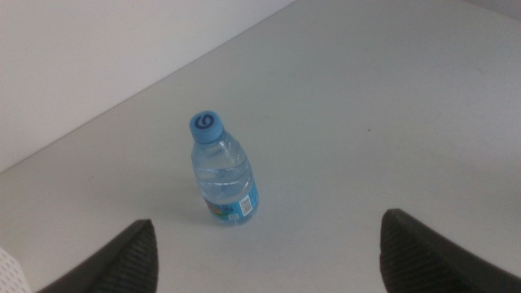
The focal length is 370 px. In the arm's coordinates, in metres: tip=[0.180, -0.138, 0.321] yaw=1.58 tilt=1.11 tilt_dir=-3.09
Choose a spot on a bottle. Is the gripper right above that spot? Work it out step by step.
Bottle: at (221, 166)
Where the gripper would land: below the image
Offset right in the image ≈ -0.059 m
Offset up in the image ≈ 0.182 m
Image right, in the arm's axes = (cos(yaw), sin(yaw)) = (cos(1.58), sin(1.58)) = (-0.009, 1.000)
Image up, in the arm's axes = (-sin(yaw), cos(yaw)) = (-1.000, -0.009)
Move = offset right × image right + offset up × image up = -0.059 × (-0.009, 1.000) + 0.182 × (-1.000, -0.009) = (-0.181, -0.061) m
Target = tip + move = (0.180, -0.138) + (-0.181, -0.061) = (-0.001, -0.199) m
Length of the move = √((-0.181)² + (-0.061)²) = 0.191 m
Lined up (within 0.02 m)? 0.191 ≥ 0.02, so no
